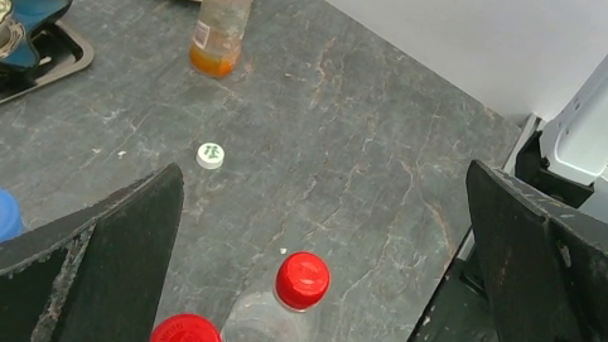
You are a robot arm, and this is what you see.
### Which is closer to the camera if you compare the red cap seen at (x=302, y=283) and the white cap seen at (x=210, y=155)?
The red cap is closest.

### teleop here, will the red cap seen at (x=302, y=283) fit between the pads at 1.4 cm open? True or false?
false

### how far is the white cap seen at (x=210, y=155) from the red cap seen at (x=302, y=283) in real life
~11 in

